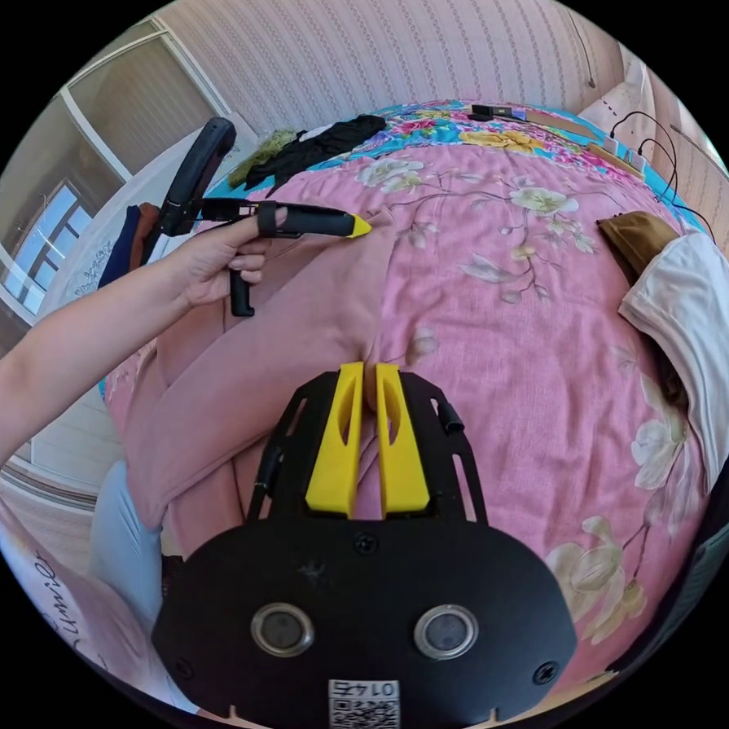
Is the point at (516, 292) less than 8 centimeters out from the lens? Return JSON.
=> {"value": false}
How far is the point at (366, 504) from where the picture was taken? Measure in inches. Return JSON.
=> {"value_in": 5.3}
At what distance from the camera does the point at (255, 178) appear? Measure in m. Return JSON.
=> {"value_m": 0.658}
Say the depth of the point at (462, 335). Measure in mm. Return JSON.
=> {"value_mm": 169}
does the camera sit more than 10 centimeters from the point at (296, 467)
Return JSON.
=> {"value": false}
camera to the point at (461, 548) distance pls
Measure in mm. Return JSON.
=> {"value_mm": 41}
